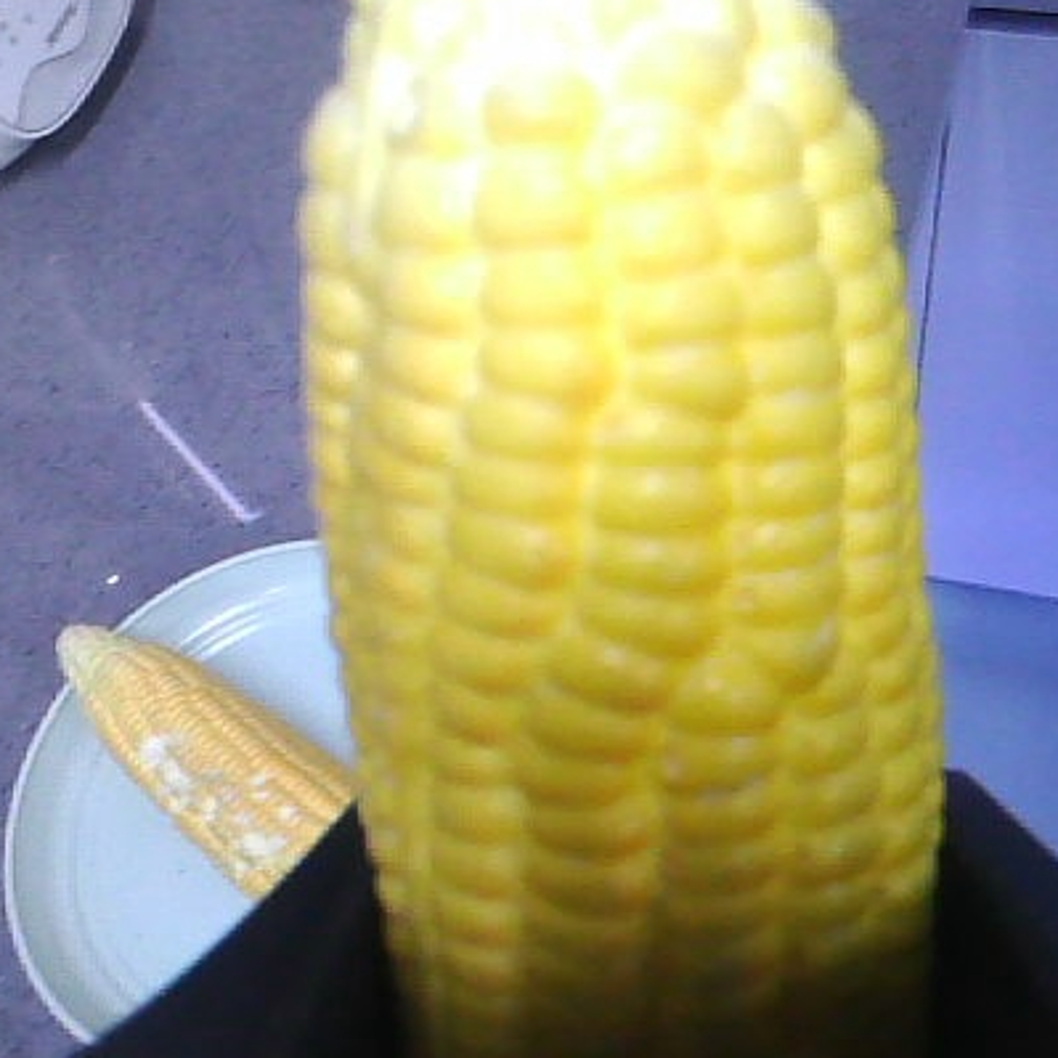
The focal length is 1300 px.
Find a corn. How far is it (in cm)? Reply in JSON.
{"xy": [611, 375], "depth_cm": 7.9}
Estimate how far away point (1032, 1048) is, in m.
0.086
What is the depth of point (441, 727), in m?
0.088
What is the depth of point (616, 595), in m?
0.082
